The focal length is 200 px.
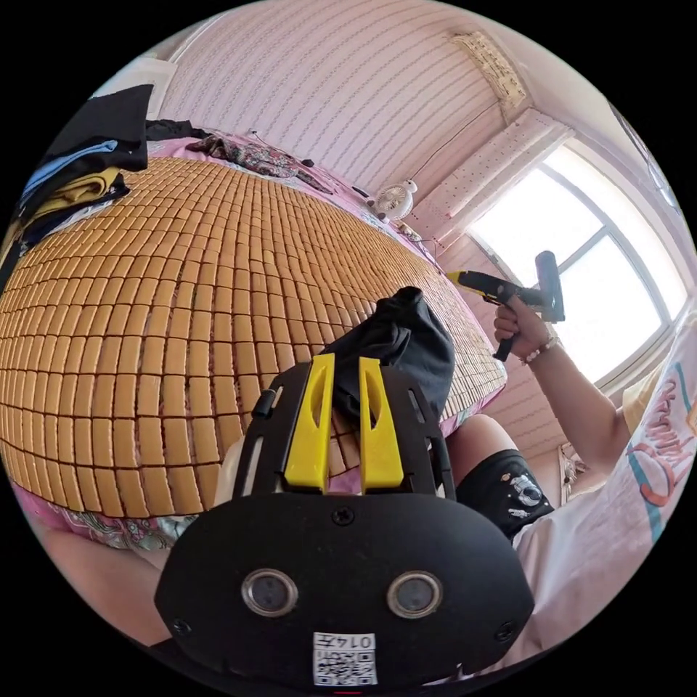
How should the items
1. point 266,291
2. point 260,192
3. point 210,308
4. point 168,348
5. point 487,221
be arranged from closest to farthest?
point 168,348 < point 210,308 < point 266,291 < point 260,192 < point 487,221

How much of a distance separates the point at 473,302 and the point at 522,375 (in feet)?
2.665

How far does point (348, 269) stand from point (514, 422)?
191.6 centimetres

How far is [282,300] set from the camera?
30.0 centimetres

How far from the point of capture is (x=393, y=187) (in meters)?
1.076

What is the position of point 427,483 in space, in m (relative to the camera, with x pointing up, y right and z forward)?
(-0.043, 0.026, 0.058)

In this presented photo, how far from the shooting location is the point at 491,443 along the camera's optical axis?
39.2 cm

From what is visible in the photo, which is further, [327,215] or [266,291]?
[327,215]

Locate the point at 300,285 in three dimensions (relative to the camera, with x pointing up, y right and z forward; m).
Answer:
(0.124, -0.090, 0.344)

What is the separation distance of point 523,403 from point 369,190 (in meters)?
2.524

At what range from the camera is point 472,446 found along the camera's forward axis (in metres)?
0.414

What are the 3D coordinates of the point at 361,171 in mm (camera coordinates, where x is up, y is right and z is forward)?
(1786, 98, 1511)

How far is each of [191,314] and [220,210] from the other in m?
0.298

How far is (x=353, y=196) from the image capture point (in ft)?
3.735

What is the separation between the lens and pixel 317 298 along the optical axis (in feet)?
1.165

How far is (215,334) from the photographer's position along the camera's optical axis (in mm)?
211

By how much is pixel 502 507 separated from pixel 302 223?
0.796m

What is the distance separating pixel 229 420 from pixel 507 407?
2044mm

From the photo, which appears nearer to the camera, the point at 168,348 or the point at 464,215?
the point at 168,348

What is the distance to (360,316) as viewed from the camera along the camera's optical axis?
40.3 cm

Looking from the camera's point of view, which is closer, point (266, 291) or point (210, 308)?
point (210, 308)

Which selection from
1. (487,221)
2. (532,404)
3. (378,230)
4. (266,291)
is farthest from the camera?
(487,221)

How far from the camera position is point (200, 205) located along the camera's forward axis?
286mm
